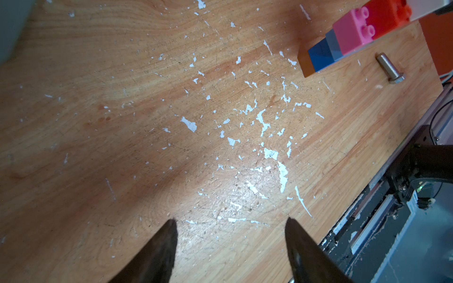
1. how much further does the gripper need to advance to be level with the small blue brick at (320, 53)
Around 17.5 centimeters forward.
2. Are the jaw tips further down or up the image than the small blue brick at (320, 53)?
The jaw tips are further down in the image.
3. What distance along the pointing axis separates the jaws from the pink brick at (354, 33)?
It's 11.2 centimeters.
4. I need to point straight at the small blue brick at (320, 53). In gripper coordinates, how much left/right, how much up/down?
You'd move 12.2 centimeters right and 8.5 centimeters up.
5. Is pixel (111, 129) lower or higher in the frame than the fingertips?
In the frame, pixel (111, 129) appears higher than the fingertips.
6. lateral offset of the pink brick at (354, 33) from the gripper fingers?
About 11.9 centimeters right.
